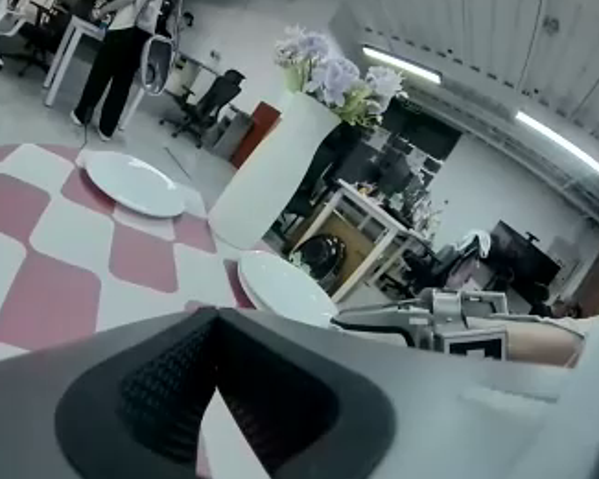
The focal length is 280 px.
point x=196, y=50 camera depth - 4.1 m
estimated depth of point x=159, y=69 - 1.6 m
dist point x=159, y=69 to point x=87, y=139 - 0.8 m
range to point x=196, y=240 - 0.3 m
